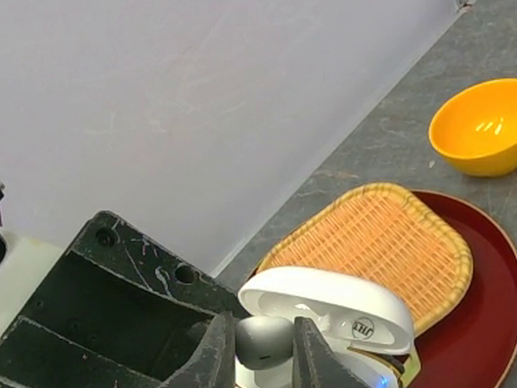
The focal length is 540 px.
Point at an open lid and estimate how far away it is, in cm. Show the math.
Position in the image: (326, 310)
Endpoints: (238, 291), (412, 326)
Span in pixels = √((412 - 238)² + (326 - 291)²) = 177 px
Real span ≈ 5.2 cm
Depth = focal length · real span / span in pixels = 540 · 5.2 / 177 = 15.9 cm
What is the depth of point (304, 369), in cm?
10.6
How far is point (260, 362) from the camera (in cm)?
14.5
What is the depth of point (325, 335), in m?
0.16
